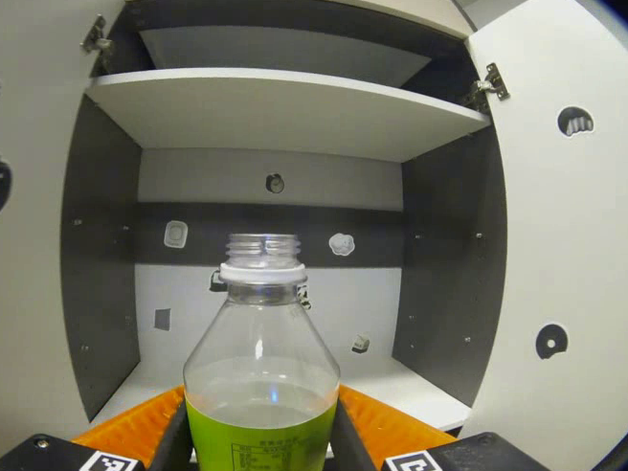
Distance from camera: which is greater, the spot at 87,420 or the spot at 467,388?
Answer:
The spot at 467,388 is the more distant one.
What is the depth value of the spot at 40,232?
Answer:
Maybe 16.1cm.
Compute the norm of the vector from the spot at 72,135 to the spot at 40,232.
Answer:
It comes to 12.2cm.
How far does the spot at 69,240 lie from the point of view of this shot?
Answer:
I'd estimate 22.4cm.
Give me the range from the camera to the spot at 72,135.
Answer:
21.0cm or so.
What's the range from the camera to the spot at 360,399?
Answer:
It's roughly 11.8cm from the lens.
How far off is the spot at 467,388 from the spot at 69,240?
Answer:
Looks like 51.1cm.
